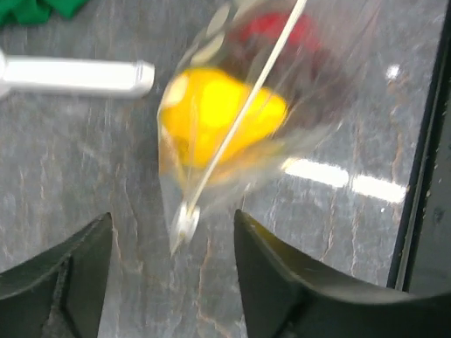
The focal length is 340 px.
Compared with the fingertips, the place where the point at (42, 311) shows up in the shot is lower.
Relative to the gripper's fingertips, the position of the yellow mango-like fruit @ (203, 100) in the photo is higher.
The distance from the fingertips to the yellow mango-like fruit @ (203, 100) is 11.5 cm.
